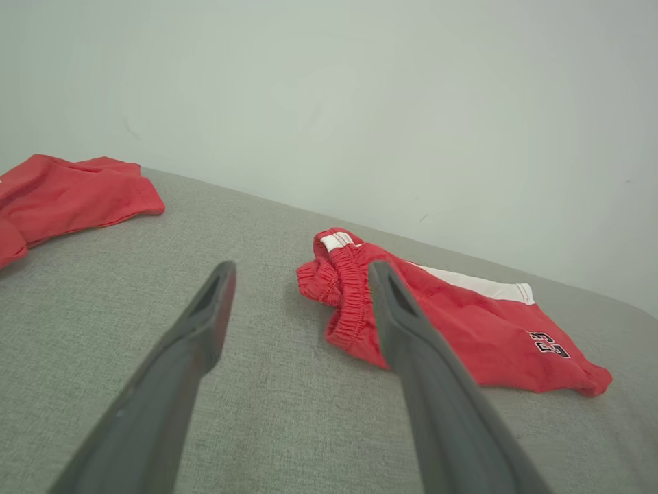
Pixel [156, 132] is how far from the camera?
0.564 m
In terms of depth, which comes first from the camera: pixel [625, 209] or pixel [86, 325]?
Pixel [86, 325]
Depth of pixel [405, 344] from the viewer?
0.076 m
Tell me if pixel [221, 309] is nearer to the camera than 0.04 m. Yes or no?
No
Estimate how far pixel [625, 209] lies from pixel [156, 132] in the physical scene.
0.924 m
Estimate how far from the lens pixel [638, 38] is.
0.568 m
So how far is pixel [405, 344] from pixel [86, 325]?
0.225 m
distance from camera to pixel [645, 412]?
0.327 m
